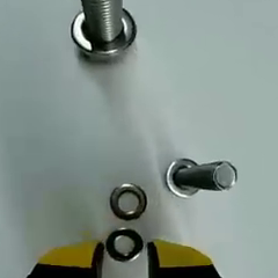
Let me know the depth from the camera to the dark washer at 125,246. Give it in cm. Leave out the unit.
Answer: 12.2
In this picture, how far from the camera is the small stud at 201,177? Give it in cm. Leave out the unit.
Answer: 8.2
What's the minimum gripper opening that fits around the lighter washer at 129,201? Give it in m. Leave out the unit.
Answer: 0.020
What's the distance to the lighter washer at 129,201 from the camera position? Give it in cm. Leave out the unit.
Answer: 12.6
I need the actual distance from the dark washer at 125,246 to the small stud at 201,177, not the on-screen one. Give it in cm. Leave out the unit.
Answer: 6.4
